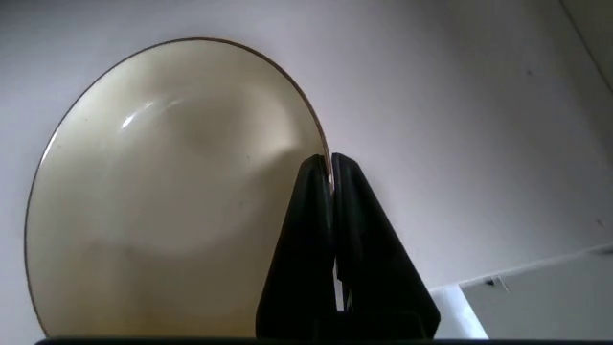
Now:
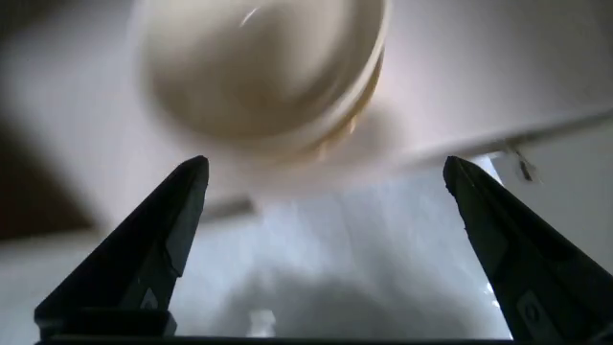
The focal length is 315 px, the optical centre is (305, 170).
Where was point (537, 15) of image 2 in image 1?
[537, 124]
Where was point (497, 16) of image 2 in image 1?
[488, 121]
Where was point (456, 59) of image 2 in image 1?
[443, 175]
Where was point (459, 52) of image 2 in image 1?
[445, 165]
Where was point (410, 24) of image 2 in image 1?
[376, 124]
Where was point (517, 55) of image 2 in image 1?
[522, 172]
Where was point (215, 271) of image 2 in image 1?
out of view
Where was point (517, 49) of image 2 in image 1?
[521, 165]
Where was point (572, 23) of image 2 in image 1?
[581, 136]
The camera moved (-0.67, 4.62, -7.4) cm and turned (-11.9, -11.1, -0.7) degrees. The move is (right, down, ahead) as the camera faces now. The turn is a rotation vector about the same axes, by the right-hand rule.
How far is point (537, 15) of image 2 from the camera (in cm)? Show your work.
In image 1: (537, 124)
Lens distortion: small
Corrected for the turn = (537, 124) rotated by (11.9, 11.1, 0.7) degrees = (669, 41)
Shift in x = 669 - 537 = 132 px
Pixels from centre = 669 - 305 = 364 px
Depth = (focal length * move right - pixels from centre * move ahead) / shift = (315 * (-0.67) - 364 * (-7.4)) / 132 = (-211.05 - (-2693.6)) / 132 = 2482.55 / 132 = 18.8 cm
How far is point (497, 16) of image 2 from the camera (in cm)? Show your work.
In image 1: (488, 121)
Lens distortion: small
Corrected for the turn = (488, 121) rotated by (11.9, 11.1, 0.7) degrees = (598, 40)
Shift in x = 598 - 497 = 101 px
Pixels from centre = 598 - 305 = 293 px
Depth = (focal length * move right - pixels from centre * move ahead) / shift = (315 * (-0.67) - 293 * (-7.4)) / 101 = (-211.05 - (-2168.2)) / 101 = 1957.15 / 101 = 19.4 cm
